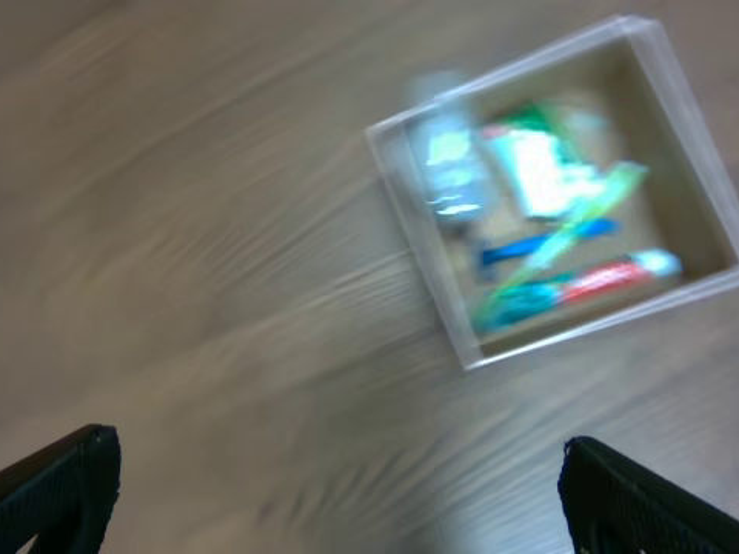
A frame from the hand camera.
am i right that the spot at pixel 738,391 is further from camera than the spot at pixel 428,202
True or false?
true
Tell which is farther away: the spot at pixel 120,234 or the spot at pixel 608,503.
the spot at pixel 120,234
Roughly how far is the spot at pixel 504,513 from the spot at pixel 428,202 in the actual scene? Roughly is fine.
approx. 11 inches
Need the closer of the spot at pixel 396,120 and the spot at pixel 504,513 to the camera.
the spot at pixel 396,120
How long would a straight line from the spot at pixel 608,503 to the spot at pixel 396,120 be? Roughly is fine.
approx. 13 inches
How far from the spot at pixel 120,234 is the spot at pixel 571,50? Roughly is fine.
approx. 17 inches
